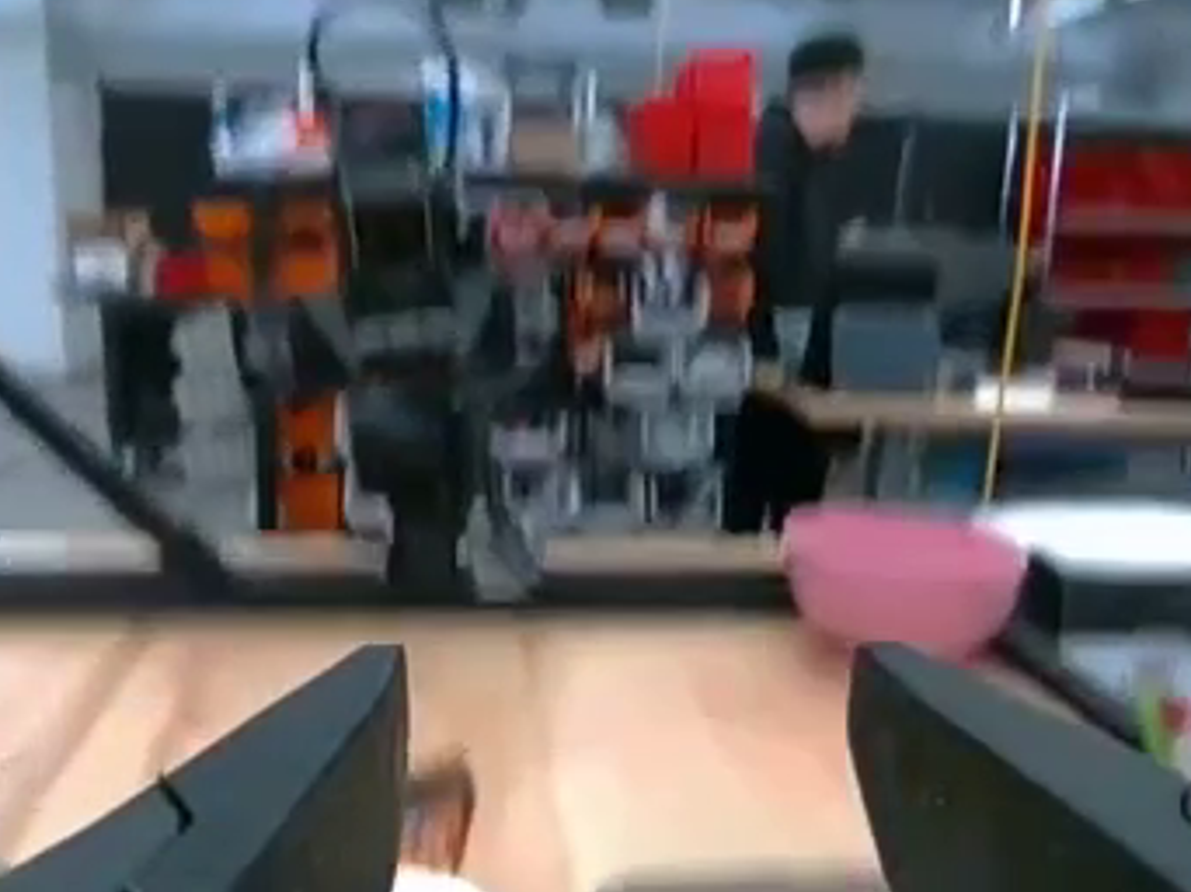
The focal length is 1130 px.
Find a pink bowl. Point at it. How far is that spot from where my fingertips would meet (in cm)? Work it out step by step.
Where the fingertips would meet: at (626, 685), depth ≈ 10.9 cm
Pink bowl: at (942, 608), depth ≈ 66.4 cm
Ahead = object depth - fingertip depth = 66.4 - 10.9 = 55.5 cm
Right of the fingertips ≈ 24.0 cm
Down from the fingertips ≈ 4.9 cm
Total distance = √(ahead² + right² + down²) = √(55.5² + 24.0² + 4.9²) = 60.7 cm
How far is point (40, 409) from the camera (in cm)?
72.5
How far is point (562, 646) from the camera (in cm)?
72.3
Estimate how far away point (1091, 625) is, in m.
1.855
